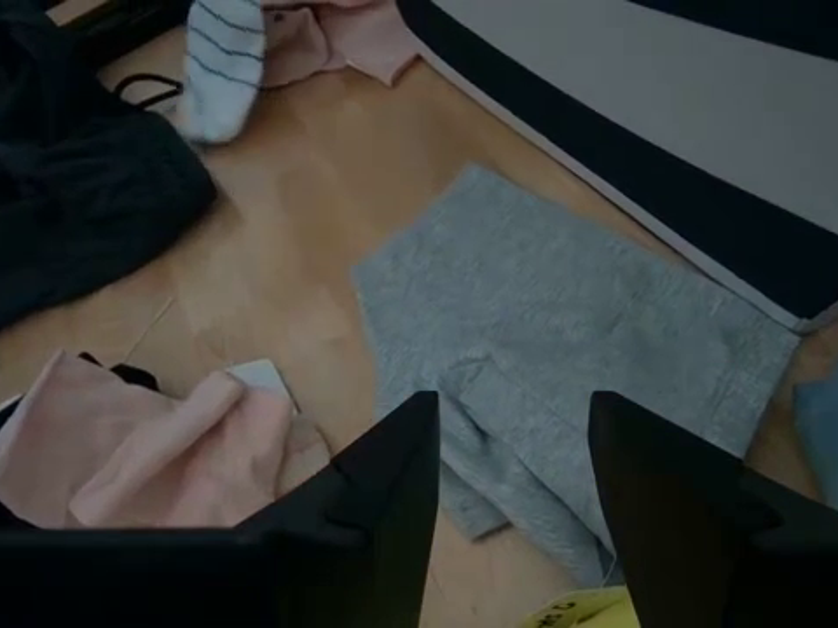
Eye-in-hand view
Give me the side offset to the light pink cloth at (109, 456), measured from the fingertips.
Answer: 0.170 m left
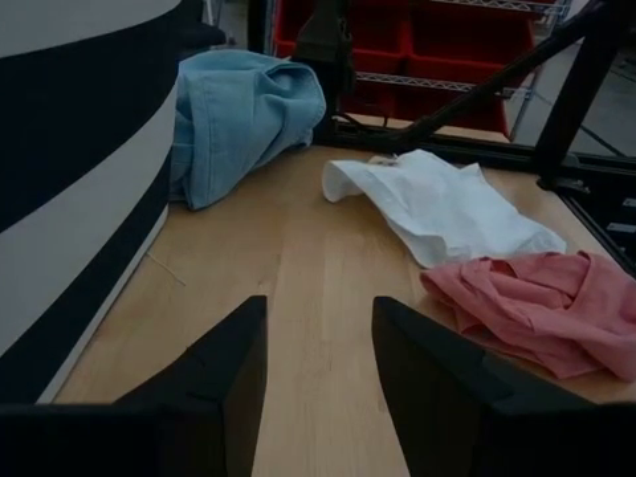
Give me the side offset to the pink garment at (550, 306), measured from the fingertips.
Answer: 0.205 m right
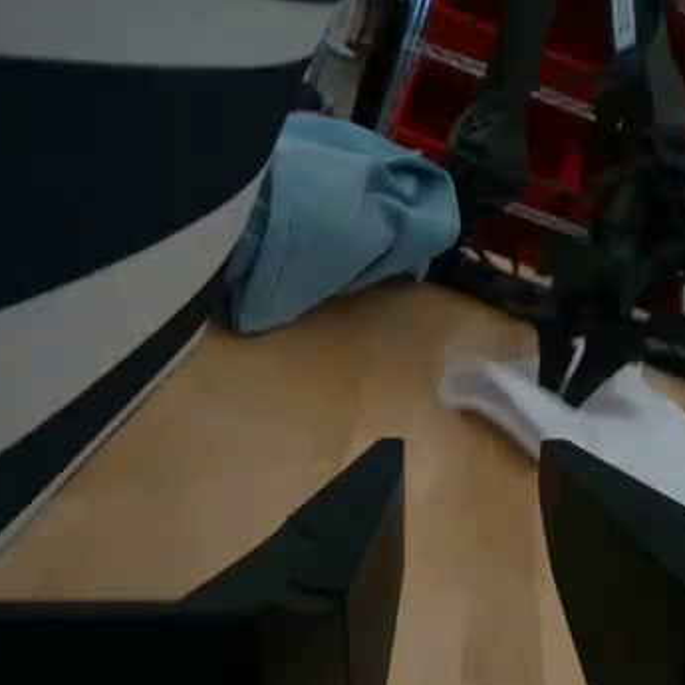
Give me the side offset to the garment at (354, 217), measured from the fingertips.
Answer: 0.061 m left
